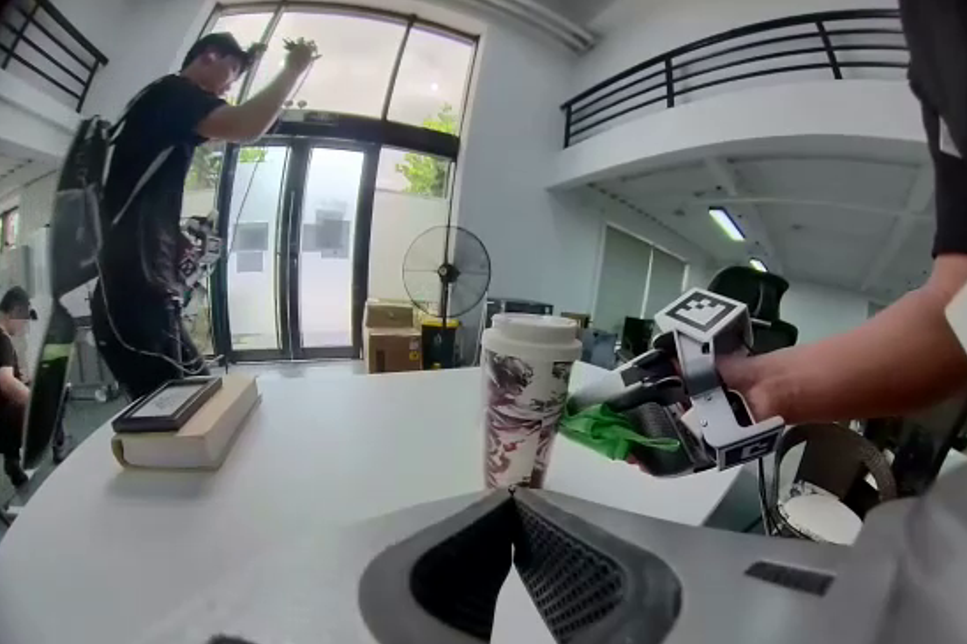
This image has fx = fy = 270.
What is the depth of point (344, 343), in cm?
280.0
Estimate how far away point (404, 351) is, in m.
2.323
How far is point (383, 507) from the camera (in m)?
0.243
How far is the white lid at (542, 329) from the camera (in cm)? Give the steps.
True size ≈ 6.9 cm
Opposite edges: (494, 324), (576, 334)
Apparent size = √((576 − 494)² + (334 − 324)²) = 83 px
Distance from the camera = focal length × true size ÷ apparent size = 270 × 6.9 ÷ 83 = 22.4 cm
